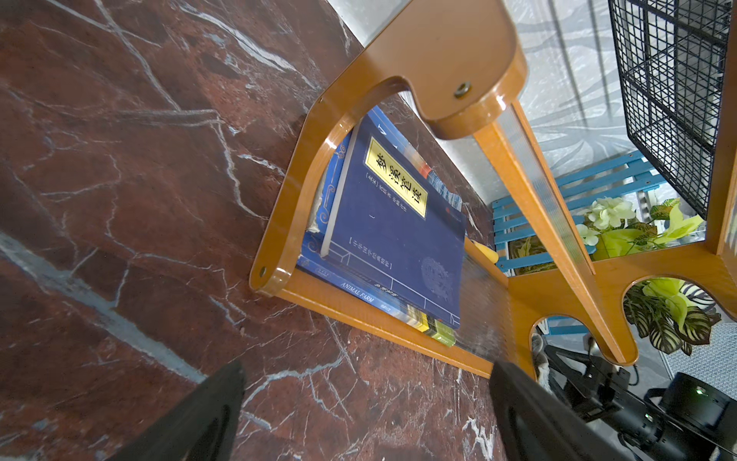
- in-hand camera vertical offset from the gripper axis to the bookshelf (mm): up: 87
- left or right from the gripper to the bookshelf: right
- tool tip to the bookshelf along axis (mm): 44
